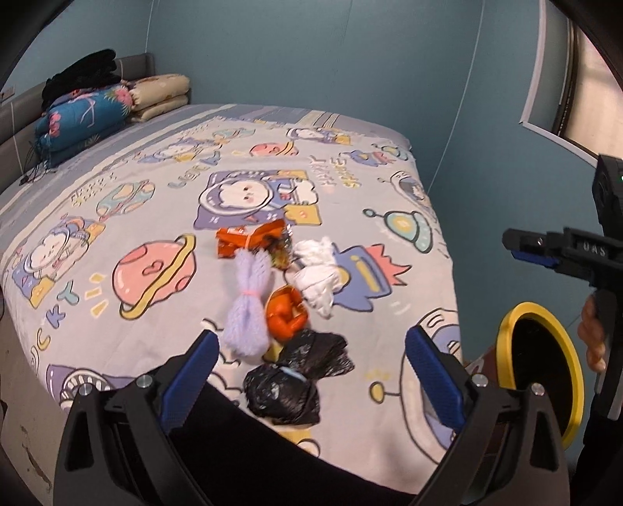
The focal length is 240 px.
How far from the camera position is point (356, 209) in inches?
19.93

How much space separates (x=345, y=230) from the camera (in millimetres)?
450

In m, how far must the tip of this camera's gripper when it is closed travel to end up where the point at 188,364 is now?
0.071

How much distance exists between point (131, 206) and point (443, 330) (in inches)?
26.54

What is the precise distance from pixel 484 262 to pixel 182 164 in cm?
112.1

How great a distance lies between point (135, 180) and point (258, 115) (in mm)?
887

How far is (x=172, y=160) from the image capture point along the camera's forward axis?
0.612 meters

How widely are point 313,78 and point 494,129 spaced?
1.192 m

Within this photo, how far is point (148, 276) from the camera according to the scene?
307mm

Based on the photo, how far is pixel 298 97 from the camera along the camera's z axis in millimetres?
1399

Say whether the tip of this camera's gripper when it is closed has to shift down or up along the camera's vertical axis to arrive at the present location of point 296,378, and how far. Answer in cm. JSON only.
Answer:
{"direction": "down", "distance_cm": 7.4}

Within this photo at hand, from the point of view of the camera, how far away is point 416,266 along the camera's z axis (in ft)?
1.328

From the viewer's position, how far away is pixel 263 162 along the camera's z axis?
0.633 metres

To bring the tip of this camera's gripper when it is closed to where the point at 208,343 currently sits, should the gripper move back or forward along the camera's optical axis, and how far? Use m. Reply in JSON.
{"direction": "back", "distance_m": 0.031}

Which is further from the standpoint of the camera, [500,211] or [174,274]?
[500,211]

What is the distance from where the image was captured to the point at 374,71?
1.150 meters

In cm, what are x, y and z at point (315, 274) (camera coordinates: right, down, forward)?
(0.5, 1.3, 33.4)

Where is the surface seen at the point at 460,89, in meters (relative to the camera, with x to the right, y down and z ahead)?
(0.991, -1.169, 1.040)

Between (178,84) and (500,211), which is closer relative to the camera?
(500,211)

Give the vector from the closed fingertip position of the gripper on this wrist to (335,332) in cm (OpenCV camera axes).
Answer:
(3.0, 5.0, 16.1)

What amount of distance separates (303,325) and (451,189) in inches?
53.97

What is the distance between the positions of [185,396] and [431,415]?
0.270 meters

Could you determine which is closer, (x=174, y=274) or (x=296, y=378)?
(x=296, y=378)

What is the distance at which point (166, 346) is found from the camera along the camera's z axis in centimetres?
23.8

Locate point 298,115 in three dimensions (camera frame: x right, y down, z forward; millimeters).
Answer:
(-78, -882, 1222)

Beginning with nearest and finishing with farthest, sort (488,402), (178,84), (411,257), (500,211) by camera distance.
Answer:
(488,402) → (411,257) → (500,211) → (178,84)

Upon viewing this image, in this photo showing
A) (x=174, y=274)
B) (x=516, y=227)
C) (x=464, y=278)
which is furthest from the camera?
(x=464, y=278)
